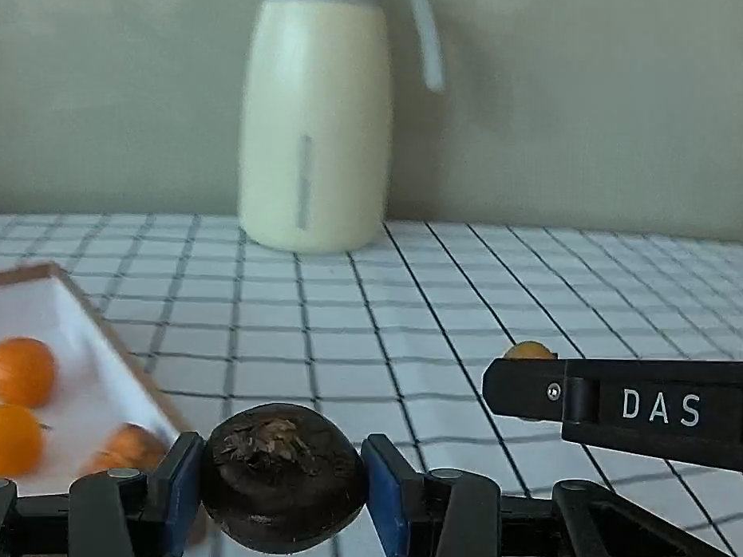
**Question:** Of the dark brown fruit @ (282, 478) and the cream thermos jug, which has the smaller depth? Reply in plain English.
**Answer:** In this photo, of the dark brown fruit @ (282, 478) and the cream thermos jug, the one closer to the camera is the dark brown fruit.

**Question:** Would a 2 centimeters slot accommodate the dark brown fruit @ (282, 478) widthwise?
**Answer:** no

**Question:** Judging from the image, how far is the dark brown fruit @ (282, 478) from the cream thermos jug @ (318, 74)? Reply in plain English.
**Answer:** The vector from the dark brown fruit @ (282, 478) to the cream thermos jug @ (318, 74) has a length of 39.9 centimeters.

